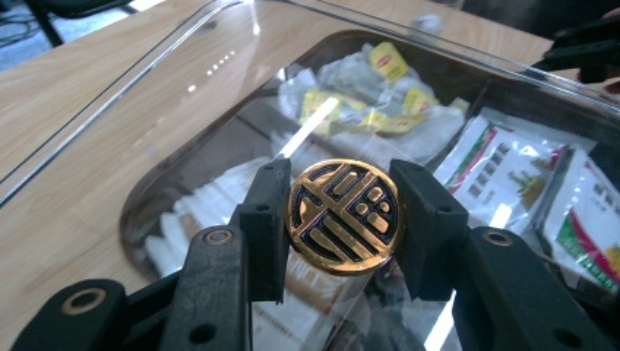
Point [225, 97] and point [588, 170]: distance in meters? Format: JSON

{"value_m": 0.285}

Determine whether point [25, 322] or point [165, 32] is closer to the camera. Format: JSON

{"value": "point [25, 322]"}

Which is nearer to the camera, would you say: point [588, 170] or point [225, 97]? Format: JSON

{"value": "point [588, 170]"}

how much behind point [24, 236] is point [268, 24]
(Unit: meters) Format: JSON

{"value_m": 0.174}

How far does the camera sit from point [31, 296] in meters? Format: JSON

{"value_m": 0.195}

